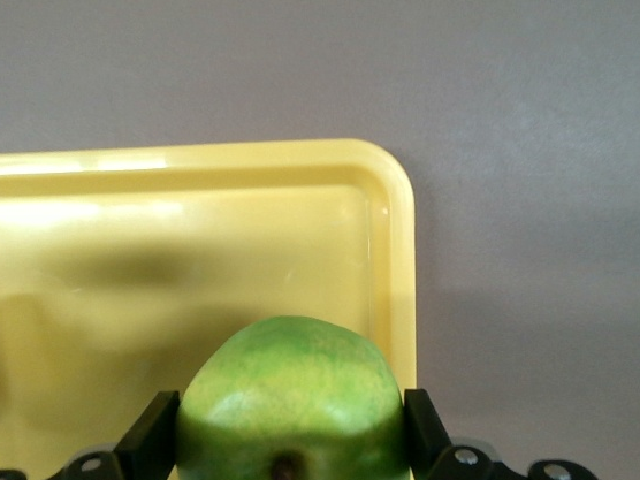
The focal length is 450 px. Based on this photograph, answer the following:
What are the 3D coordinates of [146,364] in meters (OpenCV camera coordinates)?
(-0.113, 0.081, 0.290)

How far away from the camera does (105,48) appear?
0.28m

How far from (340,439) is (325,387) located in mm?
15

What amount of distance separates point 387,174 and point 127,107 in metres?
0.17

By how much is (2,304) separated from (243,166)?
0.19 metres

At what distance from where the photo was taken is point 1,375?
0.969ft

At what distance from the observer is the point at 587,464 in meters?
0.28

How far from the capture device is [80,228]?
0.29m

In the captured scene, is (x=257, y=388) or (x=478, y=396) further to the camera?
(x=478, y=396)

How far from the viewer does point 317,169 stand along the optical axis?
252 mm

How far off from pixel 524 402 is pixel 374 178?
170 mm

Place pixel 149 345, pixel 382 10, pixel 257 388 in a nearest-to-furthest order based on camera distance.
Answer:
pixel 257 388 < pixel 382 10 < pixel 149 345

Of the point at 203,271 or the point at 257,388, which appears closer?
the point at 257,388

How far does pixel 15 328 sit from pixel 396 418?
0.902ft

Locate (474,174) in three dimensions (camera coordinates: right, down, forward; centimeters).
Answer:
(9.4, -4.0, 27.0)

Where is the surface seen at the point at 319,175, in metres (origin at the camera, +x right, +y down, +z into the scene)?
(0.000, -0.037, 0.258)

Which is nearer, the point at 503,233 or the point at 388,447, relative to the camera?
the point at 388,447

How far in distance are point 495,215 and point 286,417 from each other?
0.20 metres

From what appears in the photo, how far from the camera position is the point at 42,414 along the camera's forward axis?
0.976 feet

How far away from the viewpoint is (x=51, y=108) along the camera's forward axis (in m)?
0.29

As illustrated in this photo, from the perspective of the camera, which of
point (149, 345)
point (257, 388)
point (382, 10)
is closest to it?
point (257, 388)

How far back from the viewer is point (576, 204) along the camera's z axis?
266 millimetres

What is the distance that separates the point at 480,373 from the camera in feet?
0.91
